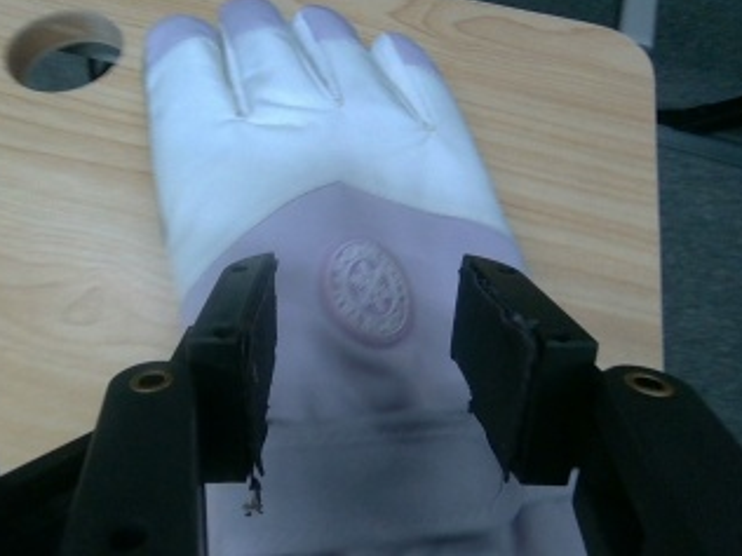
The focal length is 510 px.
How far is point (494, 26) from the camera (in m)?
0.233
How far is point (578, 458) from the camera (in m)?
0.075
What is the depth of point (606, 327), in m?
0.170
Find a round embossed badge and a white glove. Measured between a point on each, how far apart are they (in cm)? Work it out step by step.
Round embossed badge: at (367, 289), depth ≈ 13.3 cm
White glove: at (318, 165), depth ≈ 14.7 cm
Difference in the image plane ≈ 3.8 cm
Depth difference = 14.7 − 13.3 = 1.4 cm
Straight-line distance = √(difference in the image plane² + depth difference²) = √(3.8² + 1.4²) = 4.0 cm
